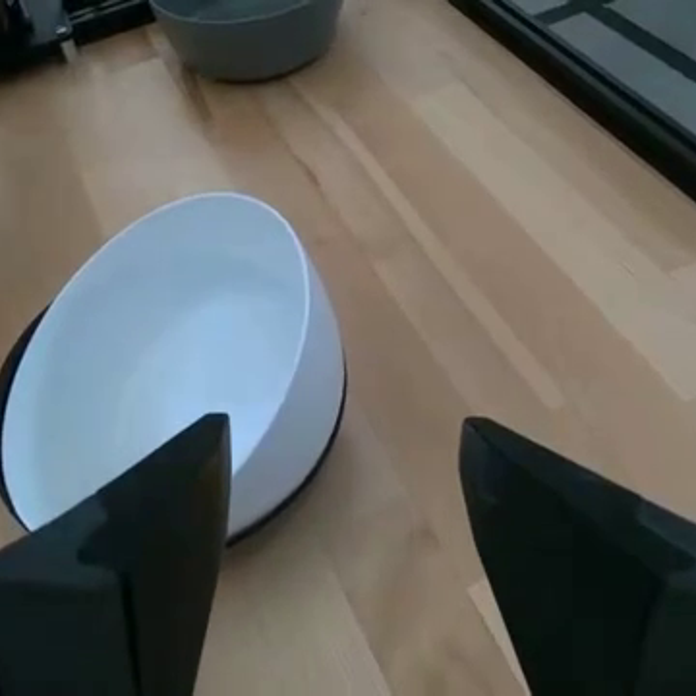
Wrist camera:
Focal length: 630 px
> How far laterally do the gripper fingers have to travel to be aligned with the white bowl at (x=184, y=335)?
Left: 0.065 meters
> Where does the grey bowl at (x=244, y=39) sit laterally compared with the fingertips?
Left: 0.050 meters
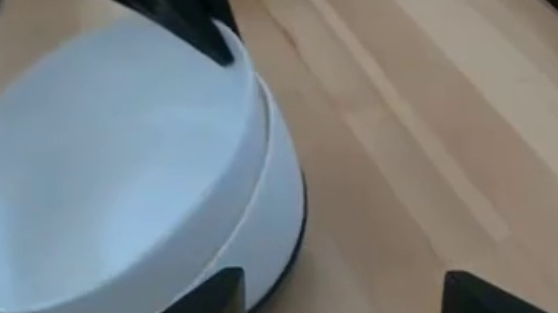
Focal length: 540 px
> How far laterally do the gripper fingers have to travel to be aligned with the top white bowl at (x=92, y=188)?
Left: 0.119 meters
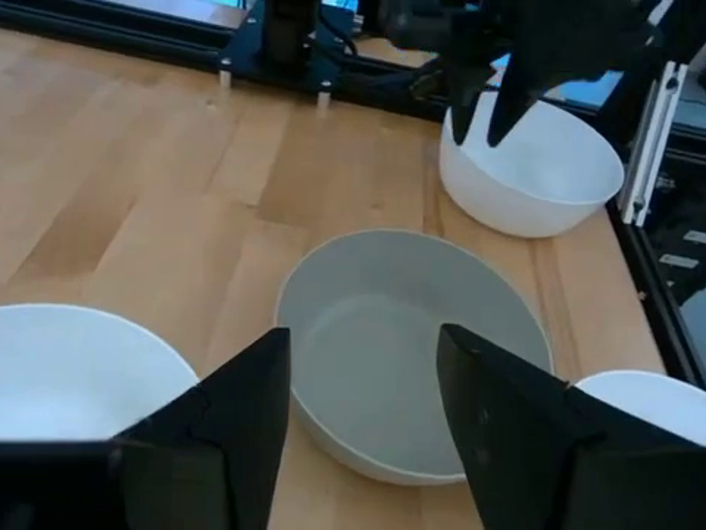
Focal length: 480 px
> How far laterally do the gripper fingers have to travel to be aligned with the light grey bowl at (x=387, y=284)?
Right: 0.038 meters
